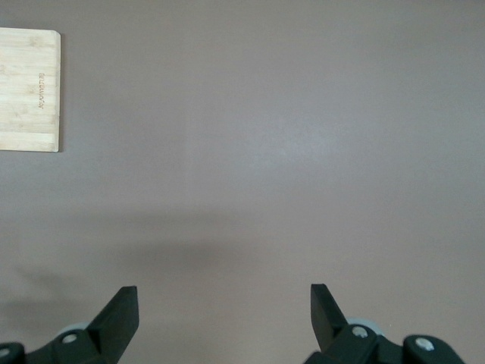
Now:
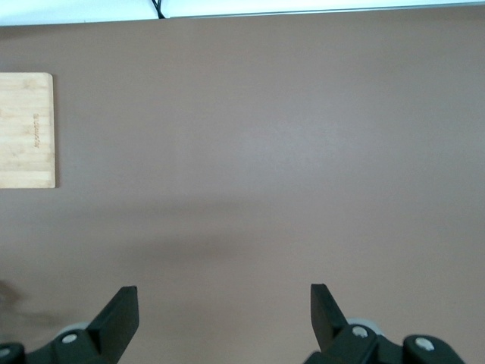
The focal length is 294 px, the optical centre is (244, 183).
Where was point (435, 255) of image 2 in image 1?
[445, 238]
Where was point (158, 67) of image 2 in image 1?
[171, 32]
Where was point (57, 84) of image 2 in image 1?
[65, 44]
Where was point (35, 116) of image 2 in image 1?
[40, 75]
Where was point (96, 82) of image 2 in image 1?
[106, 44]
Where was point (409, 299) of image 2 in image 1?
[417, 281]
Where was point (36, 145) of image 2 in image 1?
[41, 106]
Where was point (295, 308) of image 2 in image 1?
[301, 286]
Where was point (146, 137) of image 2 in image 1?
[156, 103]
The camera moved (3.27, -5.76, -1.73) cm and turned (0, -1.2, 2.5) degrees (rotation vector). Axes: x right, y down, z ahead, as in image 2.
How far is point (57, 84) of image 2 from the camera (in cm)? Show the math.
In image 1: (65, 44)
Lens distortion: small
With the camera's turn undone = (65, 44) rotated by (0, 1.2, -2.5) degrees = (68, 53)
Disparity in y = 53 - 84 = -31 px
Pixels from centre = 53 - 183 = -130 px
Depth = (focal length × move down - pixels from centre × move ahead) / disparity = (294 × (-5.76) - (-130) × (-1.73)) / (-31) = (-1693.44 - 224.9) / (-31) = -1918.34 / (-31) = 61.9 cm
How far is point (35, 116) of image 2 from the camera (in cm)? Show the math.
In image 1: (40, 75)
Lens distortion: small
With the camera's turn undone = (40, 75) rotated by (0, 1.2, -2.5) degrees = (45, 85)
Disparity in y = 85 - 116 = -31 px
Pixels from centre = 85 - 183 = -98 px
Depth = (focal length × move down - pixels from centre × move ahead) / disparity = (294 × (-5.76) - (-98) × (-1.73)) / (-31) = (-1693.44 - 169.54) / (-31) = -1862.98 / (-31) = 60.1 cm
